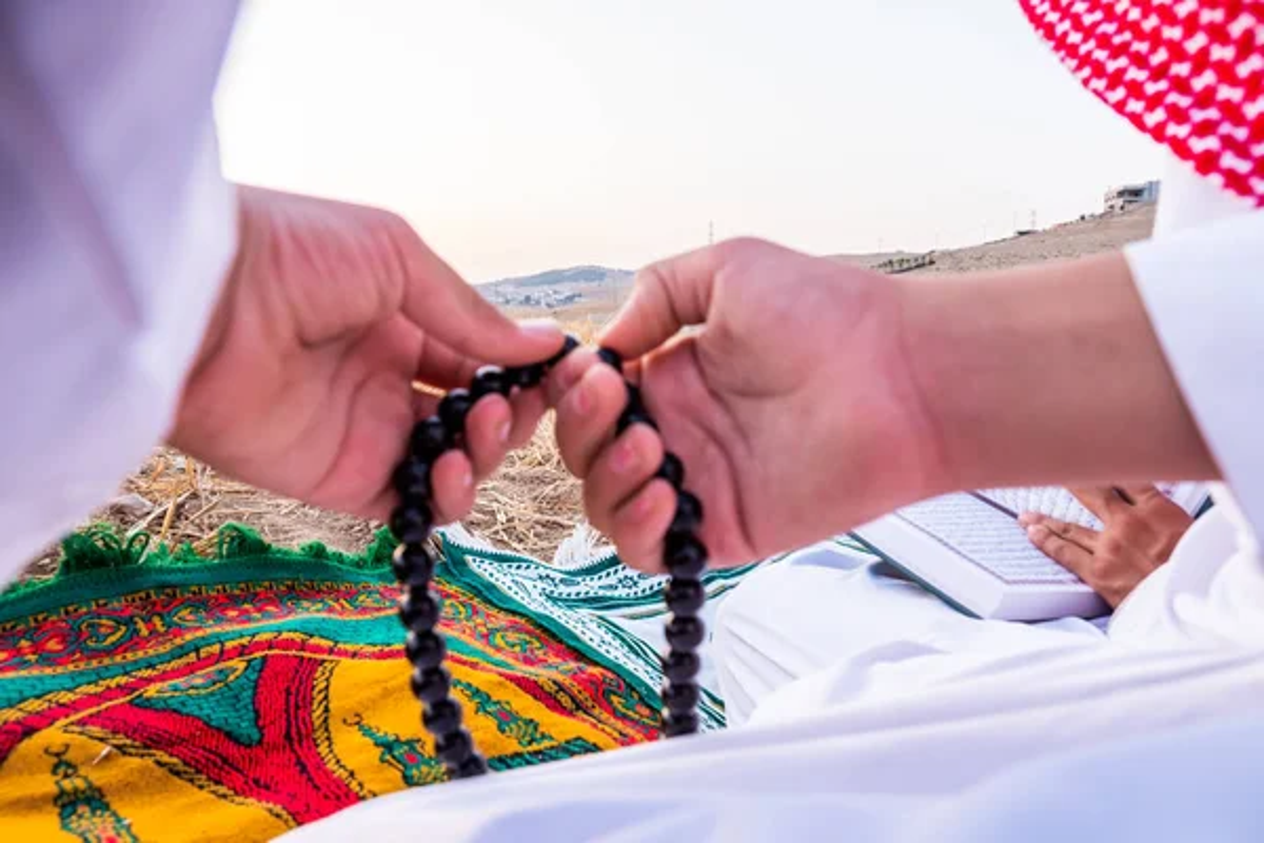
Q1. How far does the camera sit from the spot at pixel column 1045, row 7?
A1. 98 centimeters.

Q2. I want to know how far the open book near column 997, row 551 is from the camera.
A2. About 113 centimeters from the camera.

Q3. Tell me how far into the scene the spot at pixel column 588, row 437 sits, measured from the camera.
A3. I'd say 74 centimeters.

